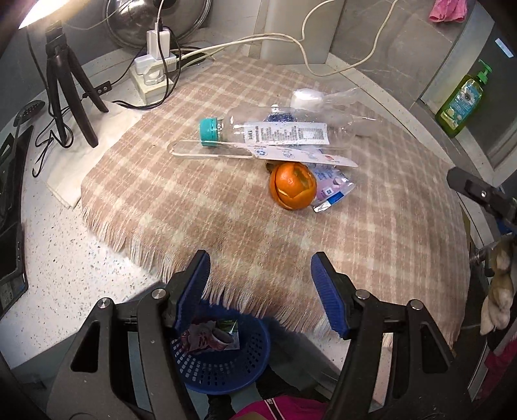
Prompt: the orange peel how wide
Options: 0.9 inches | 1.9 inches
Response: 1.9 inches

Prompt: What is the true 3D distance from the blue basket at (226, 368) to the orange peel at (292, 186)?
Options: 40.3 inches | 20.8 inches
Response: 20.8 inches

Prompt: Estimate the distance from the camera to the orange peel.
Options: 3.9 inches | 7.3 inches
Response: 7.3 inches

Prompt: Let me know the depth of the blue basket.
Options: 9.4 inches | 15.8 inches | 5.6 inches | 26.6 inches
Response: 15.8 inches

